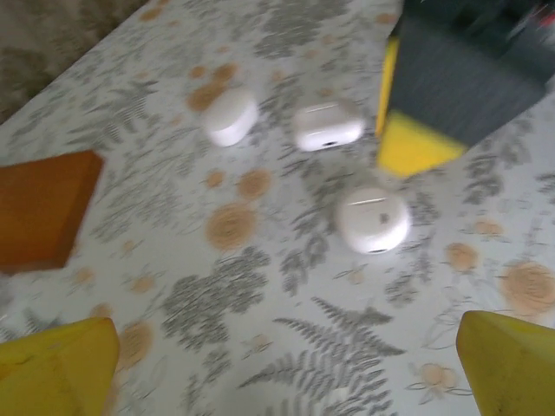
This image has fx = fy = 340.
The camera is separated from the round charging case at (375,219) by 216 millimeters.
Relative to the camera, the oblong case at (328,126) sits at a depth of 269 millimeters.
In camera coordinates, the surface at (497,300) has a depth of 192 millimeters.
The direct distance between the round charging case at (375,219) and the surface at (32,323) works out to 269 millimeters.
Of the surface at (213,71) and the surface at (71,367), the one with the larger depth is the surface at (213,71).
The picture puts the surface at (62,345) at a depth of 74 millimeters.
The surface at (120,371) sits 221 millimeters from the camera.
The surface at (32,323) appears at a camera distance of 258 millimeters.
